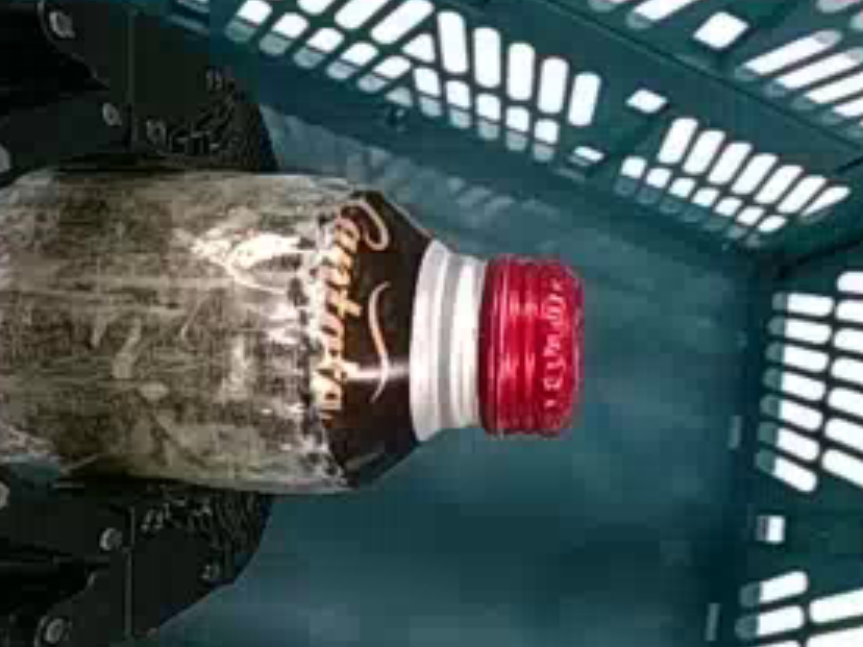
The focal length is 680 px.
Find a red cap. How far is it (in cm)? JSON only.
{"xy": [533, 320], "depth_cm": 14.8}
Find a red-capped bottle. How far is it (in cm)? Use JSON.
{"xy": [229, 336], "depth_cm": 13.8}
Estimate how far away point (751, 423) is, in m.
0.34
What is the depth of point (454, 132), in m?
0.31
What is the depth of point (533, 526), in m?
0.30
